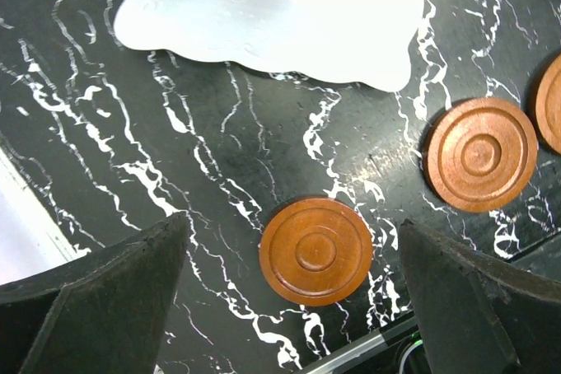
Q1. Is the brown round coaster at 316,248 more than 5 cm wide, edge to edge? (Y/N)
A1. Y

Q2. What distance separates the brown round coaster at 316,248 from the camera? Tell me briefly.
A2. It's 34.6 cm away.

